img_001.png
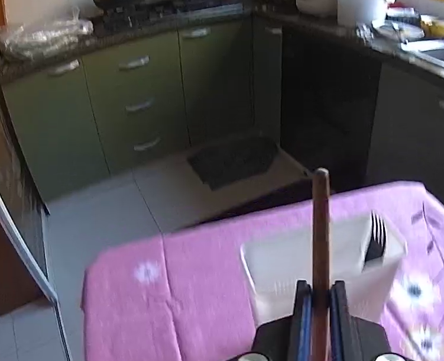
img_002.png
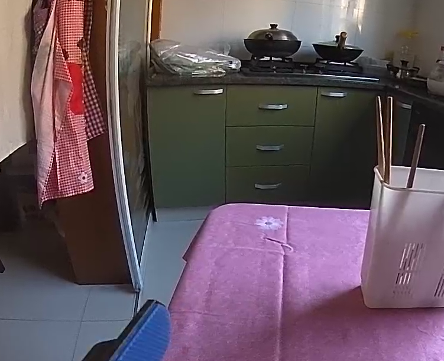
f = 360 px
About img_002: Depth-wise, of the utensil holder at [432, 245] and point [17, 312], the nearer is the utensil holder at [432, 245].
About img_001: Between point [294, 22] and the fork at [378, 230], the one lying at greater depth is point [294, 22].
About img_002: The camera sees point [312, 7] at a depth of two hundred twelve centimetres.
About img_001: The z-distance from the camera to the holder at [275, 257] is thirty-three centimetres.
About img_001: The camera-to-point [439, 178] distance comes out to ninety-nine centimetres.
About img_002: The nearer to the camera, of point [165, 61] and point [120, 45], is point [120, 45].
